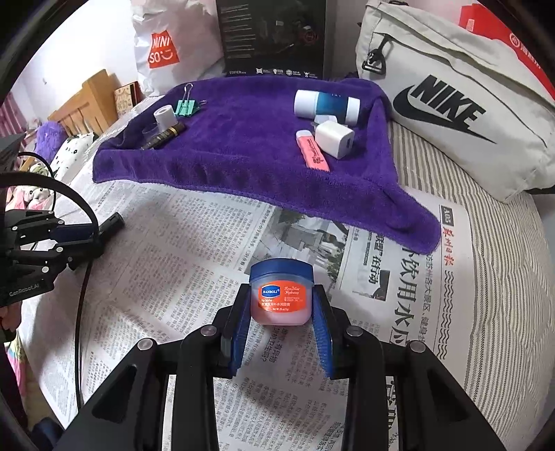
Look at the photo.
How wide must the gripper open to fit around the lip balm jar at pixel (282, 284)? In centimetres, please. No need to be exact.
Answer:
3 cm
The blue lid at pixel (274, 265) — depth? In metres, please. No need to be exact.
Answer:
0.11 m
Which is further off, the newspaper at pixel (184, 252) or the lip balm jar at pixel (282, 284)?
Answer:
the newspaper
